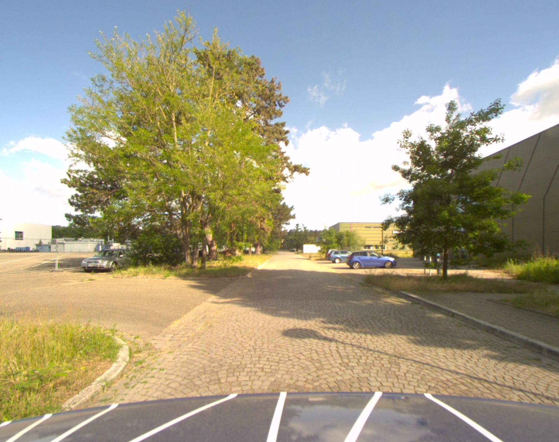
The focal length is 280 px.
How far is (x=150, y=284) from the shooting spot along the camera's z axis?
42.6 ft

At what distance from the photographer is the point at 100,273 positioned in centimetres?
1741

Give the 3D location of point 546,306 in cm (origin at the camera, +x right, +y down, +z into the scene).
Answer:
(645, 207, 648)

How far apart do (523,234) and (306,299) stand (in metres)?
22.7

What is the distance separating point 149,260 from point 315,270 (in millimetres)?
11381

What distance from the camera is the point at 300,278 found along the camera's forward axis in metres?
15.3

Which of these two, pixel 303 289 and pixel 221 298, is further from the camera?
pixel 303 289

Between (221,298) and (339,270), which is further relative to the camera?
(339,270)

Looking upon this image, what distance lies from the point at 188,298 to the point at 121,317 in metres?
2.72

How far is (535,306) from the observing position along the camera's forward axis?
6.65 m

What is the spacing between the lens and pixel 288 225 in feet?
189

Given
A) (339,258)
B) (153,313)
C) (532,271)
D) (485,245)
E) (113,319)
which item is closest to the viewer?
(113,319)

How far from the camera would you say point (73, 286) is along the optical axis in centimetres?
1245

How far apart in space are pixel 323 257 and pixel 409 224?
3072cm

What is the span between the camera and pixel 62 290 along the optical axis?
10947 mm

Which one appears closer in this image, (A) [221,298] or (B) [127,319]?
(B) [127,319]

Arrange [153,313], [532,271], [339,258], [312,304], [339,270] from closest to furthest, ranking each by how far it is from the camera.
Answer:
[153,313] → [312,304] → [532,271] → [339,270] → [339,258]

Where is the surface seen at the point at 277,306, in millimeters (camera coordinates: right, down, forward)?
(-42, 2448, 7816)

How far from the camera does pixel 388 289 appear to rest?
1080 cm

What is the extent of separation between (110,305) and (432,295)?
396 inches

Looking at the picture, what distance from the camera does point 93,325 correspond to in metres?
6.01

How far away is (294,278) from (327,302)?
6857mm

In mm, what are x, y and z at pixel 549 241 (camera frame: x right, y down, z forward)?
(19354, 1469, 19775)
